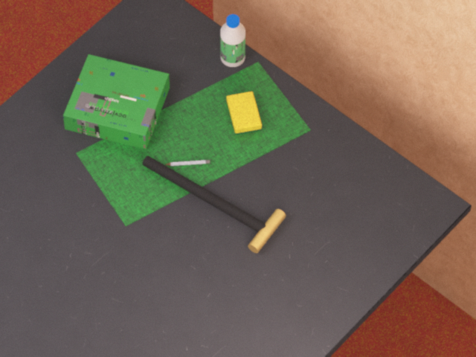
Input: Looking at this photo, what's the depth of the pencil @ x=189, y=163? Tell me briefly.
Output: The depth is 14.0 feet.
Input: Looking at this photo, what's the depth of the bottle @ x=233, y=42? Tell me briefly.
Output: The depth is 14.2 feet.
Input: Looking at this photo, what's the depth of the sponge @ x=244, y=113? Tell me briefly.
Output: The depth is 14.1 feet.
